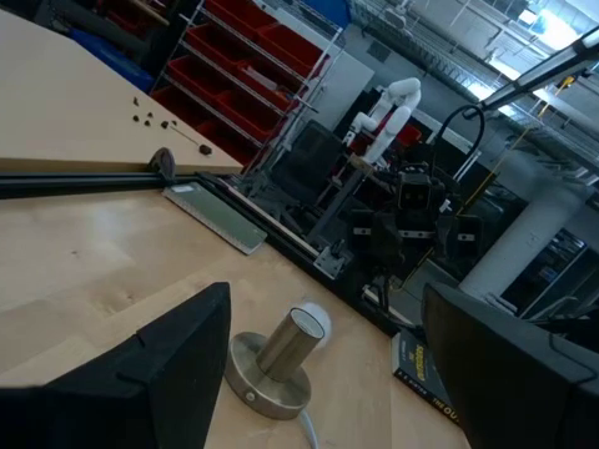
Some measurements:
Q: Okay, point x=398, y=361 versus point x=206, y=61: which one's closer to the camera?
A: The nearer one is point x=398, y=361.
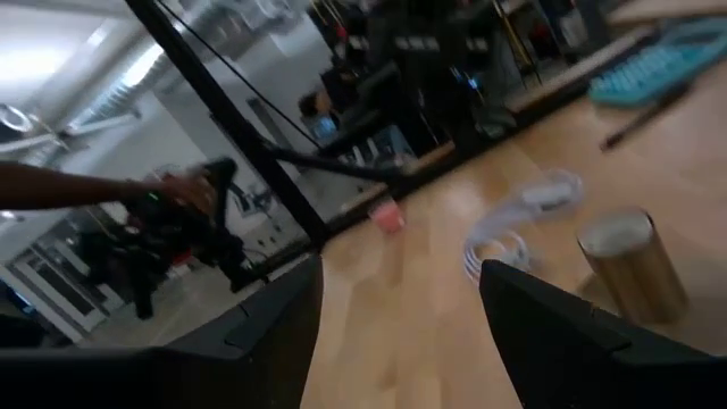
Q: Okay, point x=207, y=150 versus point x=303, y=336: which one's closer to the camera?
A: The nearer one is point x=303, y=336.
